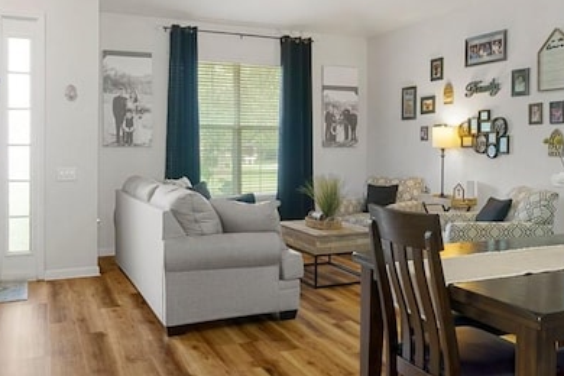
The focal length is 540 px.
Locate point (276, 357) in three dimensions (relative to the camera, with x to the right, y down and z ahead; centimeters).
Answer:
(-3, 100, 327)

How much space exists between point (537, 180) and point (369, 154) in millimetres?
2970

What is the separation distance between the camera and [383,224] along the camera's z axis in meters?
2.07

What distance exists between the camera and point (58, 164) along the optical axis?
4.96 meters

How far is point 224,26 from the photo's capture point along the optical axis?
22.9 feet

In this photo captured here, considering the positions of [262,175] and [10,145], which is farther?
[262,175]

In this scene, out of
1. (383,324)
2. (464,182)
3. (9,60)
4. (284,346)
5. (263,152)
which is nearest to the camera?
(383,324)

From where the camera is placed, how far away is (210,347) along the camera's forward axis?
11.2 ft

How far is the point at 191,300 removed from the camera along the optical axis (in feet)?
11.9

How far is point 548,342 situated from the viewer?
1737mm

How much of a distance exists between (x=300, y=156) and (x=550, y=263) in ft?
16.9

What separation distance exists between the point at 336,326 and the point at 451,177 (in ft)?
10.6

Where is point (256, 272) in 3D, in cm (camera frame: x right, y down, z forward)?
(-18, 59, 381)

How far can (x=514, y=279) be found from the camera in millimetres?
2108

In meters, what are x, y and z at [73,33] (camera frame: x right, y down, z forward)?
(-1.95, -1.44, 4.94)

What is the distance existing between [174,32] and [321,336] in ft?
14.5

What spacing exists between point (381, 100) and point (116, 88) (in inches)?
143

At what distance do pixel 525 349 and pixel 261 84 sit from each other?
5929 millimetres

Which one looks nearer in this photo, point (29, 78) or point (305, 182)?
point (29, 78)

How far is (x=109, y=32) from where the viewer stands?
20.8 feet

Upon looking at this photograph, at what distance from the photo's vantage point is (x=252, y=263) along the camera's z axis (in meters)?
3.77

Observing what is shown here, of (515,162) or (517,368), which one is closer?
(517,368)

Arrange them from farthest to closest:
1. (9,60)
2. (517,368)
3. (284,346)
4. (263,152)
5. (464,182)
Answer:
(263,152)
(464,182)
(9,60)
(284,346)
(517,368)
